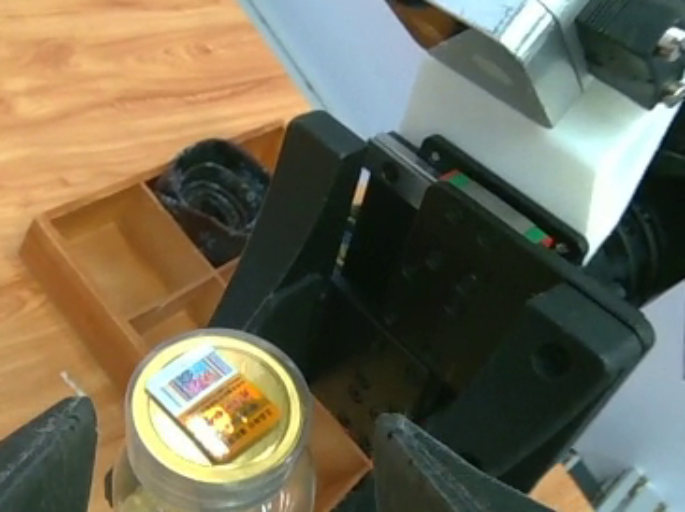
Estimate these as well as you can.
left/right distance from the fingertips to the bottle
0.3 centimeters left.
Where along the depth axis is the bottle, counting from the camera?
14.5 centimeters.
